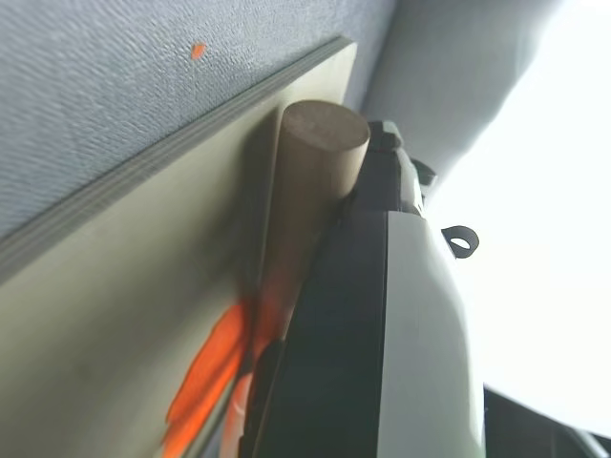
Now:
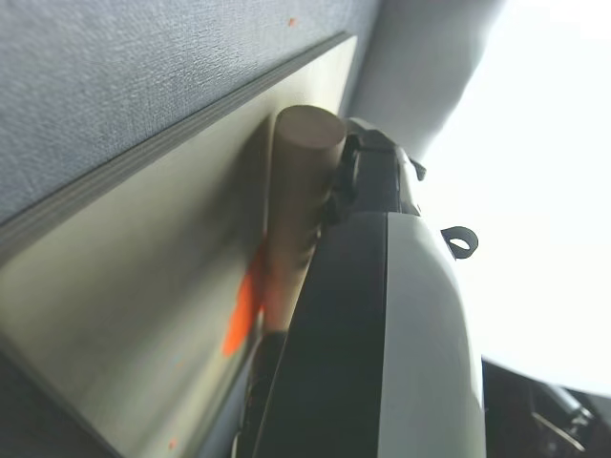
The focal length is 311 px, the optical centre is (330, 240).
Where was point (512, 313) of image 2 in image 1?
[539, 352]
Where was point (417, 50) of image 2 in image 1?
[447, 49]
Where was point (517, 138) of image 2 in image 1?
[569, 164]
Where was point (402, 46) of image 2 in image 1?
[428, 44]
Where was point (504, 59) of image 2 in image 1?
[562, 65]
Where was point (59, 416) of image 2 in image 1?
out of view
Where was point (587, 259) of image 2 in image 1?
out of view
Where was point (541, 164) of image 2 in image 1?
[596, 196]
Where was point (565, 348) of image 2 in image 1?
[597, 392]
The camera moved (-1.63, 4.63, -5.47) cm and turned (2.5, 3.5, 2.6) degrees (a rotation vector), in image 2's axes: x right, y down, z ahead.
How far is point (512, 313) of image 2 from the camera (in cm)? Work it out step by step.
Same point in image 1: (539, 352)
Lens distortion: too large to triangulate
Estimated depth ~ 49.7 cm
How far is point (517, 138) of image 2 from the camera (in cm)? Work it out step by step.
Same point in image 1: (569, 164)
Lens distortion: too large to triangulate
Estimated depth ~ 32.4 cm
